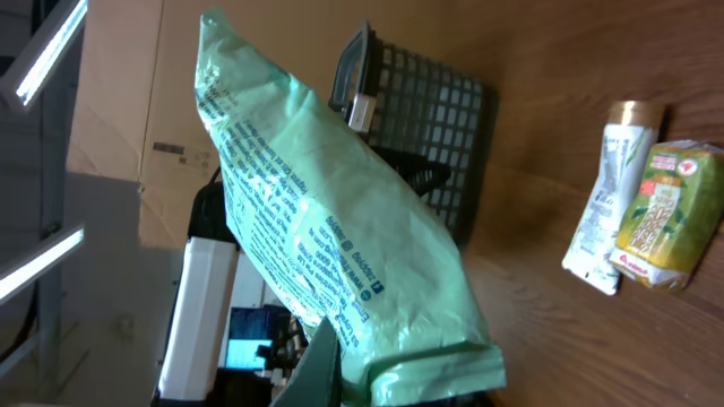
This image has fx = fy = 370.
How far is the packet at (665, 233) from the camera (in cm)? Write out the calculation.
Physical size: about 13.7 cm
Edges: (645, 284), (702, 142)
Apparent size = sqrt((702 - 645)^2 + (284 - 142)^2) = 153 px
Distance from the camera = focal length * physical size / apparent size = 370 * 13.7 / 153 = 33.1 cm
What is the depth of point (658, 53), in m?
0.400
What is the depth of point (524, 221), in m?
0.572
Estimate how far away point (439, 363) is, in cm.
7.0
